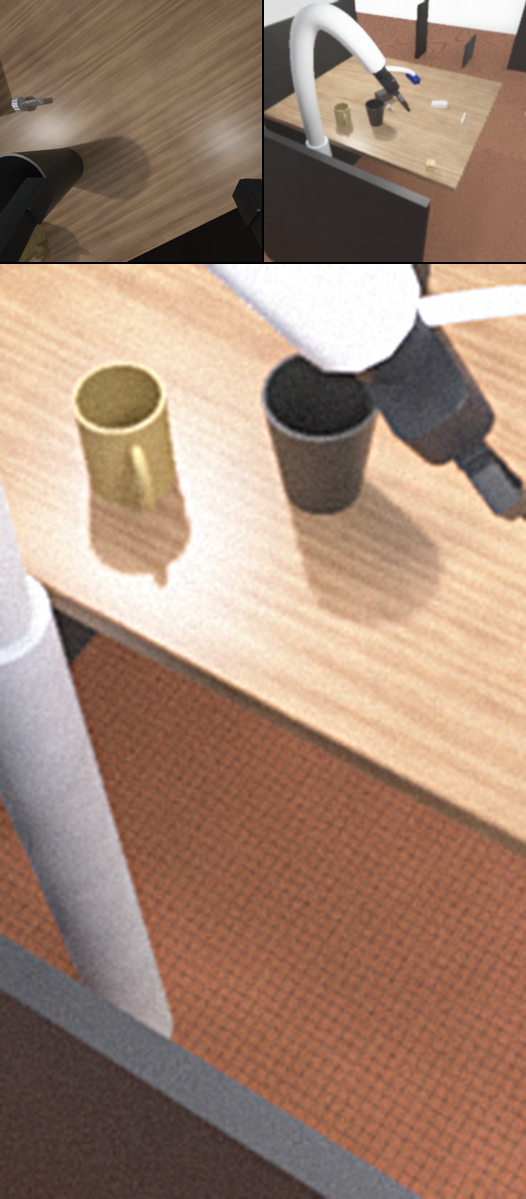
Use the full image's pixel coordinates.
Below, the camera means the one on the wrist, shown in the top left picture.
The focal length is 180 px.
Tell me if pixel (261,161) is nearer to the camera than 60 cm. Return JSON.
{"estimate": true}

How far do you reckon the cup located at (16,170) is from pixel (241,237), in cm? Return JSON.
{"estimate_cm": 70.7}

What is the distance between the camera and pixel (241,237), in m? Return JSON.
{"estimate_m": 0.592}

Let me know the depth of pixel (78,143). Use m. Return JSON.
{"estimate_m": 0.301}

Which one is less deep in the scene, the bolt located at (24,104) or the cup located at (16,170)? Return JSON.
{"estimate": "cup"}

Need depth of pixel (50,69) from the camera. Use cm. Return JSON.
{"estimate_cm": 29.9}

